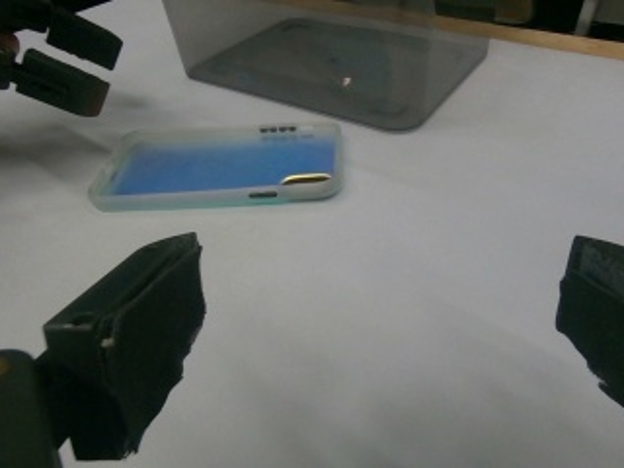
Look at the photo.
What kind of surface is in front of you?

It is a smooth, white surface, like a tabletop.

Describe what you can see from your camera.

A phone case with a pale, translucent rim and a blue middle lies on a white surface, with a clear, greyish plastic container behind it. Two dark gripper fingers are at the left and right edges, and part of another dark gripper-like device shows at the top left.

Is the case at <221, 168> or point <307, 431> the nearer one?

Point <307, 431> is closer.

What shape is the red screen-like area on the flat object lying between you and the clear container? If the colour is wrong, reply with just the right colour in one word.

Blue

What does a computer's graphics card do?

It processes and produces the images that are shown on the screen.

